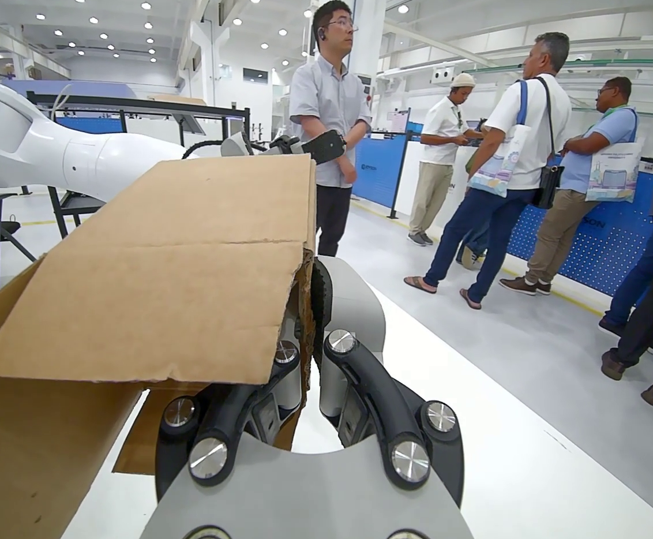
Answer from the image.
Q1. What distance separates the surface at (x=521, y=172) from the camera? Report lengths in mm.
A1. 1530 mm

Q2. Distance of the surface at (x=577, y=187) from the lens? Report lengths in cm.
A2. 170.6 cm

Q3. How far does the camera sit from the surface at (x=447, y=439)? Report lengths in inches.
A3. 2.6 in

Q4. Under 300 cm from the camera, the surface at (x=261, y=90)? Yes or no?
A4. No

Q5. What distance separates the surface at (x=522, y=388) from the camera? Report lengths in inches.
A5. 51.7 in

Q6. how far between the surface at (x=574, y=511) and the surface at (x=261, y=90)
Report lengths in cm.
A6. 639.7 cm

